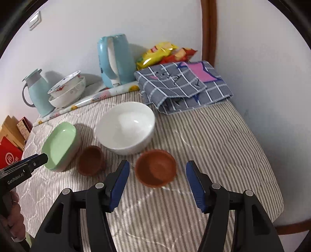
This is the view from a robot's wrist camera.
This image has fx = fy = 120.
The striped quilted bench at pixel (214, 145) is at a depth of 24.1 cm.
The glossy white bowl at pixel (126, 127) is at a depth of 26.6 cm.
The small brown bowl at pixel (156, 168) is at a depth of 21.5 cm.
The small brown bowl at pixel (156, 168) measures 7.2 cm across.
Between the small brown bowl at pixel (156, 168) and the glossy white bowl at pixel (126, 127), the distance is 11.5 cm.
